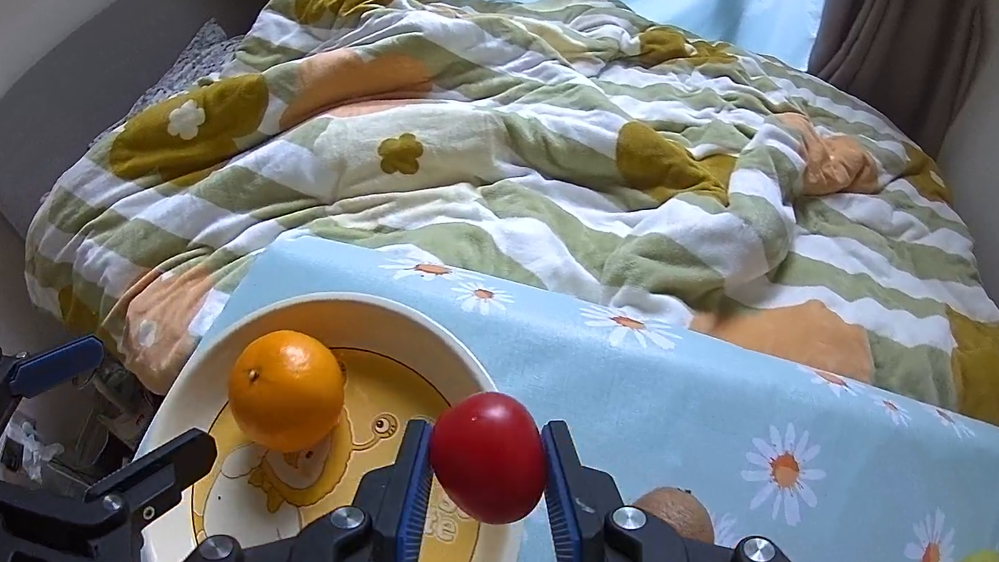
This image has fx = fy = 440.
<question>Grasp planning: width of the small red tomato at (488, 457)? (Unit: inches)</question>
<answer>Something like 1.1 inches.</answer>
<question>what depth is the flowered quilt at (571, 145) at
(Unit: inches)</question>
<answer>Close to 21.5 inches.</answer>
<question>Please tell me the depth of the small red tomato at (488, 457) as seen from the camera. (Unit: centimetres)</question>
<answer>Roughly 10.1 centimetres from the viewpoint.</answer>
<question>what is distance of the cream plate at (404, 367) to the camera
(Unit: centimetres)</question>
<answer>Around 22.2 centimetres.</answer>
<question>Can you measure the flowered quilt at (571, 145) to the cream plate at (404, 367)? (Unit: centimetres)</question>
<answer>My estimate is 44.8 centimetres.</answer>
